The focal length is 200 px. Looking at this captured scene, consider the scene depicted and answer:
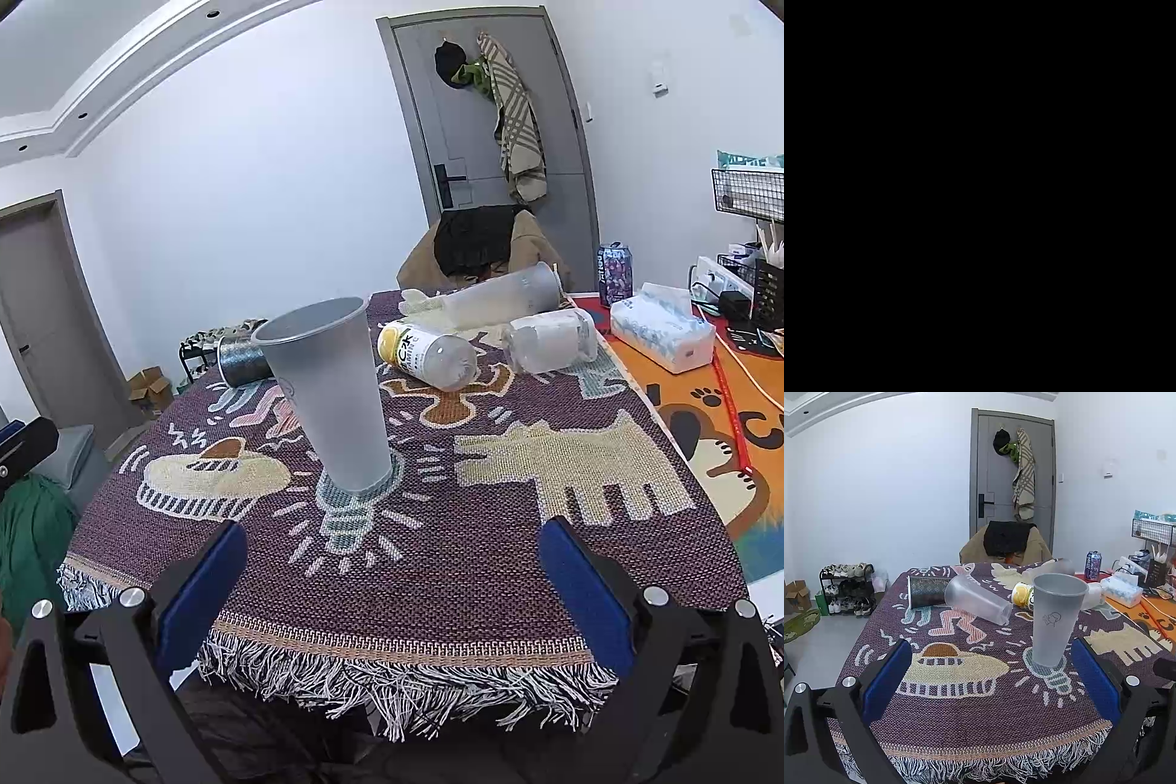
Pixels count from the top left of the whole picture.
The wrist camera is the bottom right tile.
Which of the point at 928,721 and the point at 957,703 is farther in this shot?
the point at 957,703

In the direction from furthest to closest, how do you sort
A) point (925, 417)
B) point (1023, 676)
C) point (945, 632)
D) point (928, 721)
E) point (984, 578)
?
point (925, 417) > point (984, 578) > point (945, 632) > point (1023, 676) > point (928, 721)

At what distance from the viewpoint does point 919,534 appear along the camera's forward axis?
1.85m

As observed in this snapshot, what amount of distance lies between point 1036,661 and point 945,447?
196.8 cm

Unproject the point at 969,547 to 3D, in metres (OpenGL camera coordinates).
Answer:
(-0.068, 0.267, -1.292)

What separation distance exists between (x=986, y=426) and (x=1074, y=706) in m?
2.17

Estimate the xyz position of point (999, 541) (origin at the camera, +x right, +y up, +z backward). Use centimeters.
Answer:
(11.8, 29.0, -122.6)

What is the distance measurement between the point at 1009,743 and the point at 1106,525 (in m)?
1.44

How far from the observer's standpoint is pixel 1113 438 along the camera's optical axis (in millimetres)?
840

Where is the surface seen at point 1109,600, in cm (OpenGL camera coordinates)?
(41.8, -4.5, -54.9)

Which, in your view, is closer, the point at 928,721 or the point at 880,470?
the point at 928,721

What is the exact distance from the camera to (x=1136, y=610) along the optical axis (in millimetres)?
483

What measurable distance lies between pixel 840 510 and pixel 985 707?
7.329ft

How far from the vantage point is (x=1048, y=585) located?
30.8 centimetres

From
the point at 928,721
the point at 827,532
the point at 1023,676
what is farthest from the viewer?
the point at 827,532

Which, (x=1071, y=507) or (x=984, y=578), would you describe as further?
(x=1071, y=507)

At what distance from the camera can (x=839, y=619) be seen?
5.783 feet

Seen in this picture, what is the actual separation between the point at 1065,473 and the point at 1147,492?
1.02 metres

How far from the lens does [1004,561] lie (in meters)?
1.25

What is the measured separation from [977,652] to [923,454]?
6.284 ft

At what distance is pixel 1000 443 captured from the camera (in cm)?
154.4

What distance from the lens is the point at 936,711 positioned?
0.24 m

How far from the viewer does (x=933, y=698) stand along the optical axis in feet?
0.85
